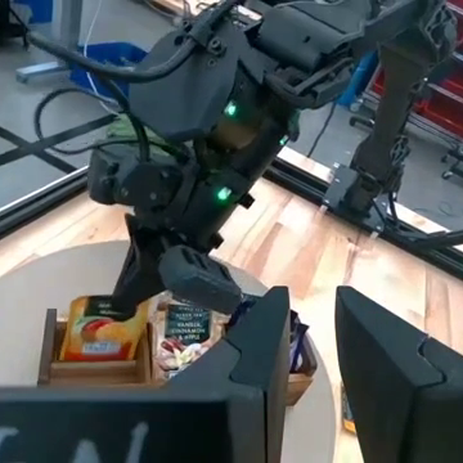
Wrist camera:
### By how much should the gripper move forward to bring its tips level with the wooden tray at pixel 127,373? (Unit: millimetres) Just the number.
220

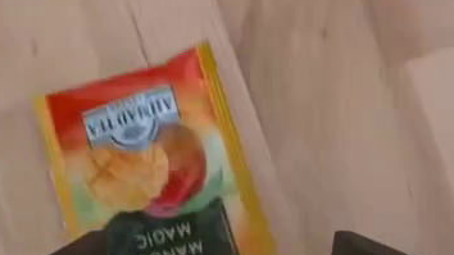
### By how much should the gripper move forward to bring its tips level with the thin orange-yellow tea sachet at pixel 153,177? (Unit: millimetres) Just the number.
34

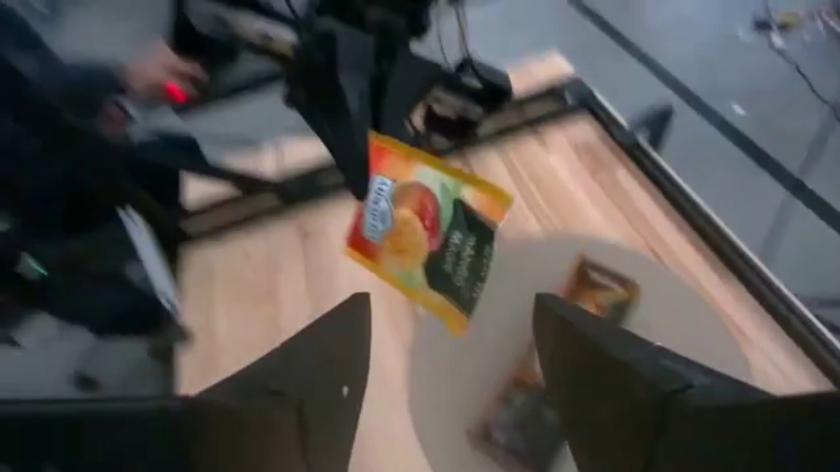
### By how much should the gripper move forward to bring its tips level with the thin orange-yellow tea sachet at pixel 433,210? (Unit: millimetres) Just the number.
69

